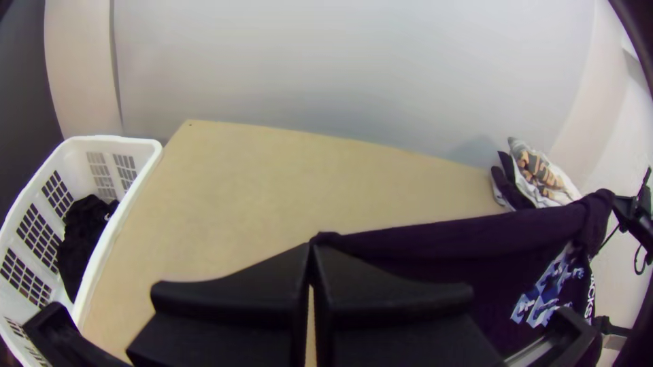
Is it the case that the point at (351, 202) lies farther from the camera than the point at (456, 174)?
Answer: No
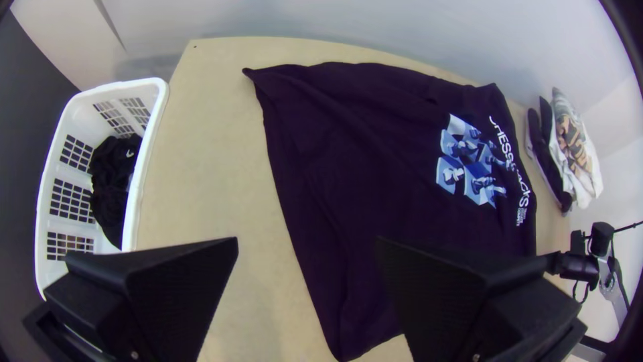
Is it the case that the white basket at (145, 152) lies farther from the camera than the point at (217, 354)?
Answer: Yes
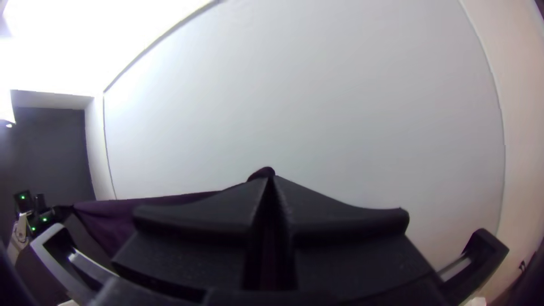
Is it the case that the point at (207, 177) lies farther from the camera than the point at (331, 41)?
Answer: Yes
